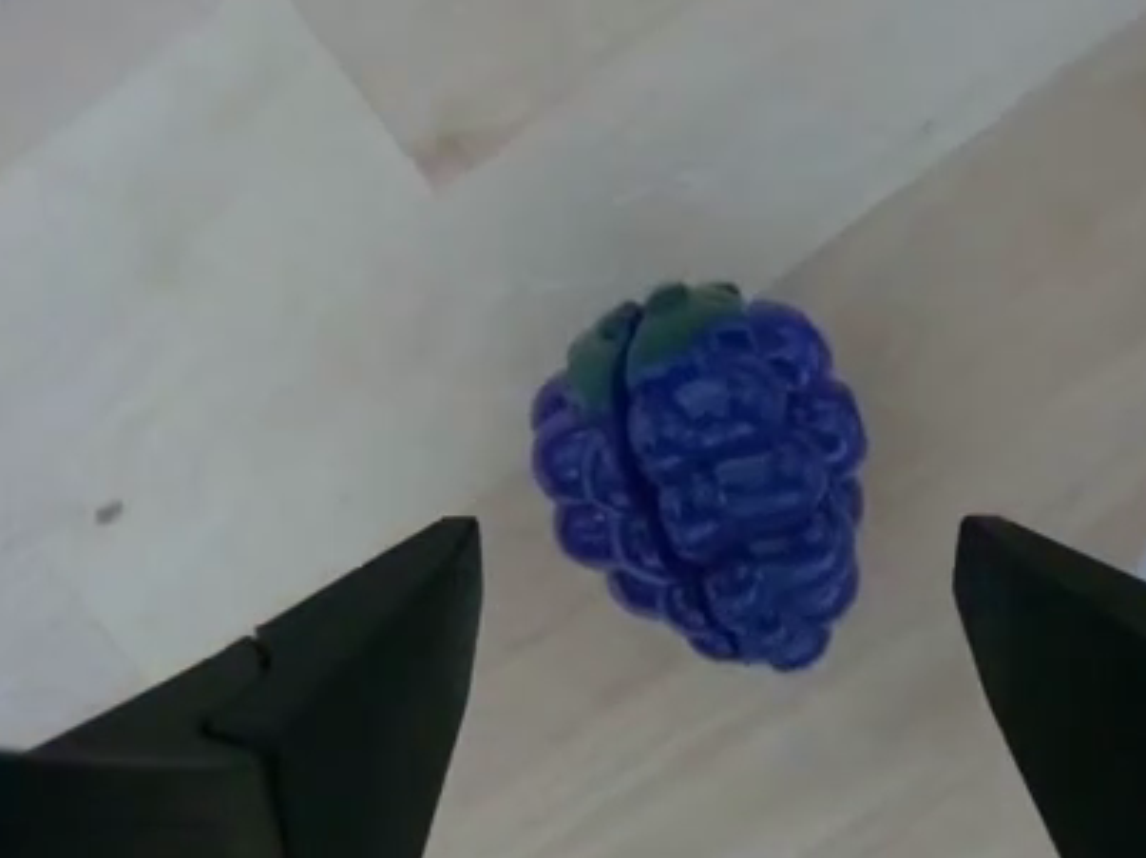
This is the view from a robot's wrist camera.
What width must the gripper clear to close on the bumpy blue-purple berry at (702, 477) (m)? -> From the image, the width of the bumpy blue-purple berry at (702, 477) is estimated at 0.046 metres.
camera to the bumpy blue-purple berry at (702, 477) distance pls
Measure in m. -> The bumpy blue-purple berry at (702, 477) sits 0.121 metres from the camera.
